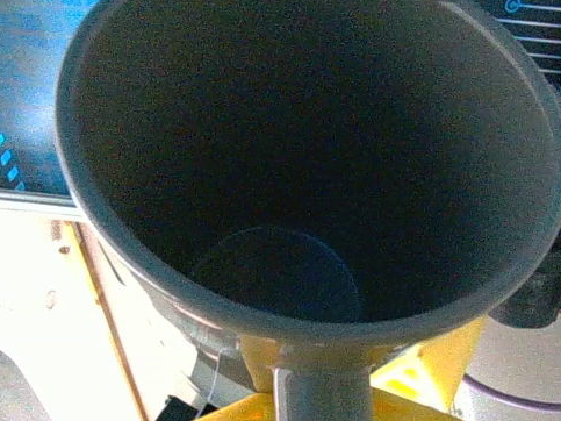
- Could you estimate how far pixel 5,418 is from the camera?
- 122.1 inches
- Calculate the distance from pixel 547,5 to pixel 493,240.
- 23.1 inches
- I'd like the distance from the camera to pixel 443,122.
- 3.8 inches
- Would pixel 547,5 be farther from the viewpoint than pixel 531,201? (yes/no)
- yes
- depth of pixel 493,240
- 3.2 inches
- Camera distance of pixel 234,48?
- 4.0 inches
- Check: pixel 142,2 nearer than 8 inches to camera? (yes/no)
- yes
